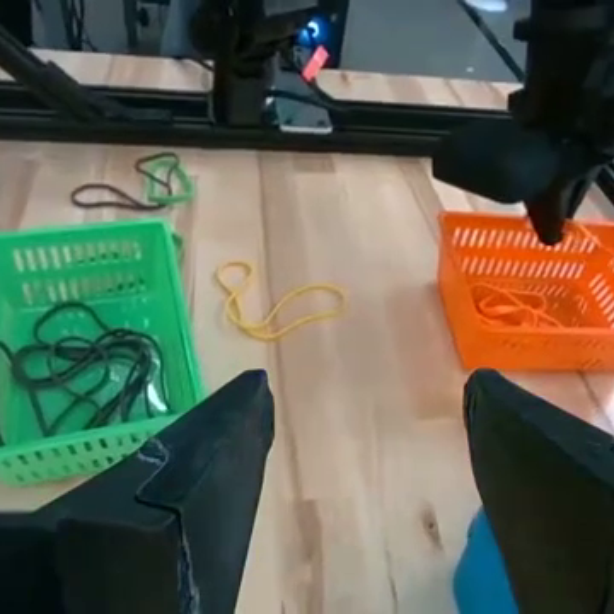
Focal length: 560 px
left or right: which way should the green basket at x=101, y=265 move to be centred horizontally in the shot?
right
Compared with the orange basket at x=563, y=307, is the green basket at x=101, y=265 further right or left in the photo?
left
